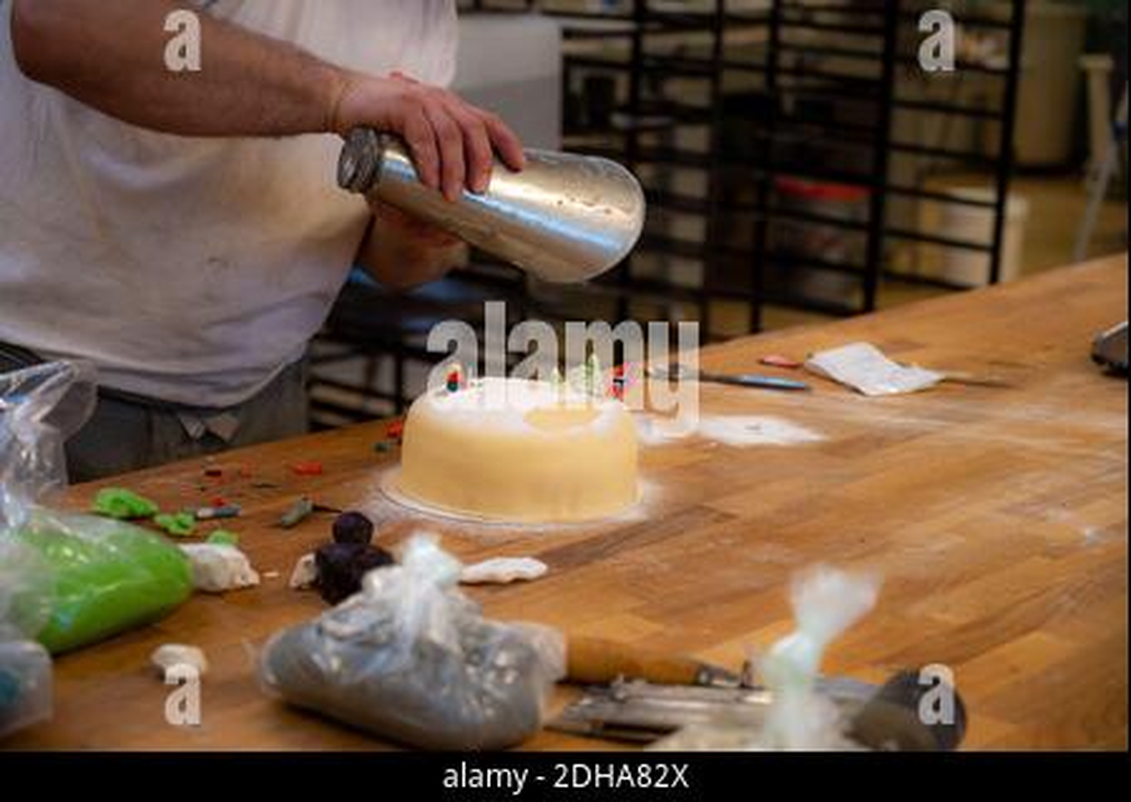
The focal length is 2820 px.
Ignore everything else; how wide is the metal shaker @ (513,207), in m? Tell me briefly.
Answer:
Width-wise, the metal shaker @ (513,207) comes in at 0.077 m.
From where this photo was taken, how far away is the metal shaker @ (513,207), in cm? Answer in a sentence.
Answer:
The metal shaker @ (513,207) has a depth from the camera of 200.8 cm.
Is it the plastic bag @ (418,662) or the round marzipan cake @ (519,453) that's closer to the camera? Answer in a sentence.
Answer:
Comparing how far the plastic bag @ (418,662) and the round marzipan cake @ (519,453) are from the camera, the nearer is the plastic bag.
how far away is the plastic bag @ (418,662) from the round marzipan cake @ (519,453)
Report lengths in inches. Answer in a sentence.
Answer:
The vector from the round marzipan cake @ (519,453) to the plastic bag @ (418,662) has a length of 17.2 in.
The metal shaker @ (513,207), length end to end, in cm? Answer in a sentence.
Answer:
The actual length of the metal shaker @ (513,207) is close to 22.0 cm.
